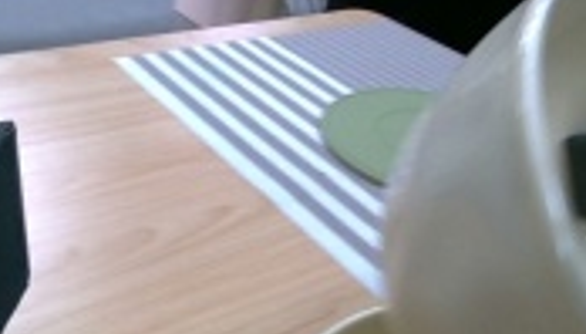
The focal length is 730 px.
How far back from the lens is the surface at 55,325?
32.1 cm
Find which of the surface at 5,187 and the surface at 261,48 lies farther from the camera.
the surface at 261,48
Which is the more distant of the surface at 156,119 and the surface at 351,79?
the surface at 351,79
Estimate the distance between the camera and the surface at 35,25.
224.2 cm
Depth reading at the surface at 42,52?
55.8 cm
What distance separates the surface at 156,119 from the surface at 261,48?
16.4 cm
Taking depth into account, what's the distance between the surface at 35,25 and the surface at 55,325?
211.0 cm
